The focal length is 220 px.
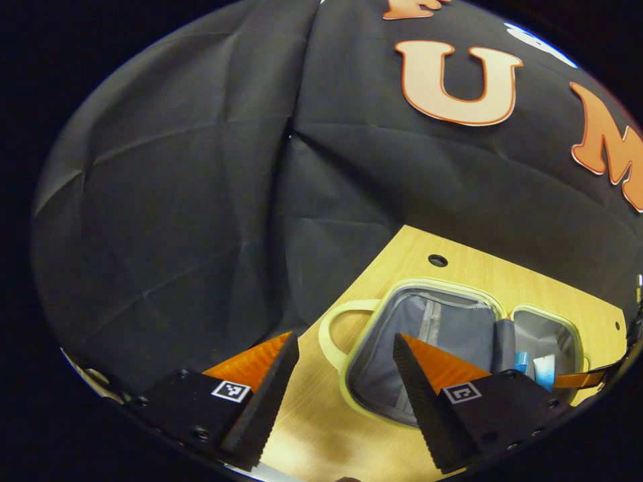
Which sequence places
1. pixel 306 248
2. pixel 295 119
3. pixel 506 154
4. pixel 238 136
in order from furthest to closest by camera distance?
1. pixel 306 248
2. pixel 295 119
3. pixel 238 136
4. pixel 506 154

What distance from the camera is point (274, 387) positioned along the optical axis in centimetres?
7.9

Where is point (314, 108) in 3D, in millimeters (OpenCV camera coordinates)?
(-39, -501, 592)

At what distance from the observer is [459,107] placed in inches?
13.64

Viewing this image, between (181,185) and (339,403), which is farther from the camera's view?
(181,185)

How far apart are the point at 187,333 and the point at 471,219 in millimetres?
1050

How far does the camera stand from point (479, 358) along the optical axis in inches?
8.07

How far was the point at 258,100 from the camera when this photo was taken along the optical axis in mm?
492

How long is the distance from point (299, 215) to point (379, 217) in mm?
299

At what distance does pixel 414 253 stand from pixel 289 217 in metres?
0.490

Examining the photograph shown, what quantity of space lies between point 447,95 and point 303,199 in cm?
62.1

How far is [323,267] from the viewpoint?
871 millimetres

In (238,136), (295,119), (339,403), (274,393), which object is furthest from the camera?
(295,119)

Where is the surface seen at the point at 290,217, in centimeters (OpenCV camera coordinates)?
(-12.1, -10.0, 81.4)

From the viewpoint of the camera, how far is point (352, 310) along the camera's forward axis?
0.346 metres

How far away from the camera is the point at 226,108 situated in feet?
1.437

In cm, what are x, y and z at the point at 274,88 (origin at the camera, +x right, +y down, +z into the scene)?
(-16.7, -53.6, 49.7)

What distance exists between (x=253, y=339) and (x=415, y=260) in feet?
2.799

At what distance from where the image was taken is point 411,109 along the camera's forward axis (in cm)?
43.2

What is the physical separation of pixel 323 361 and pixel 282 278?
675 mm

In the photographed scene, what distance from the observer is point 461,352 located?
224 millimetres

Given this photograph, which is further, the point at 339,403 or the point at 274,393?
the point at 339,403

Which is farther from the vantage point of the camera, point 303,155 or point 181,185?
point 303,155
